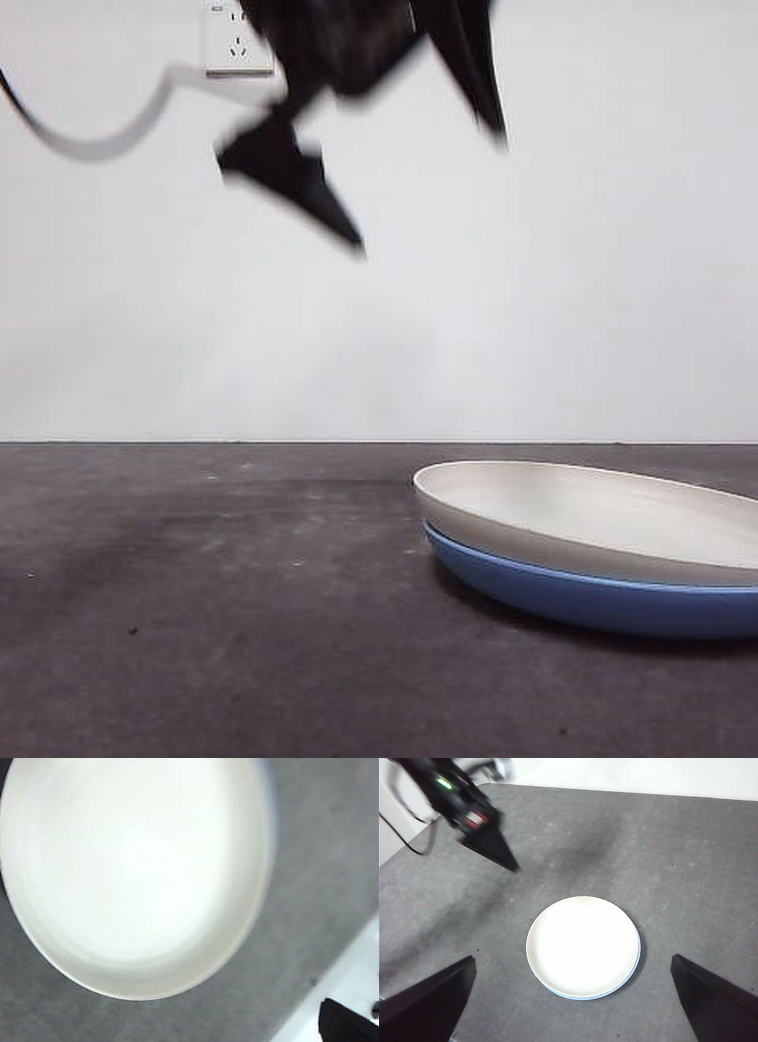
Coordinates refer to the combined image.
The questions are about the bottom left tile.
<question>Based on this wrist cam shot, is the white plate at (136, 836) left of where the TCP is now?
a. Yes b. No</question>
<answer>a.</answer>
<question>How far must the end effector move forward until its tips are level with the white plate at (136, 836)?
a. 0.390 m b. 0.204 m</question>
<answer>b.</answer>
